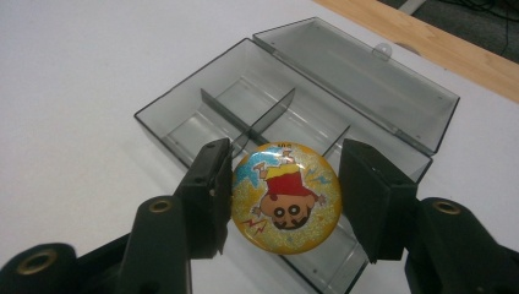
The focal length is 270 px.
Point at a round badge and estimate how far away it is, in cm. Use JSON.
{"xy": [287, 205], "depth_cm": 8.4}
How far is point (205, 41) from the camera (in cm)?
30.2
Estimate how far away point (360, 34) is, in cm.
31.9
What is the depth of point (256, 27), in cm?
31.8
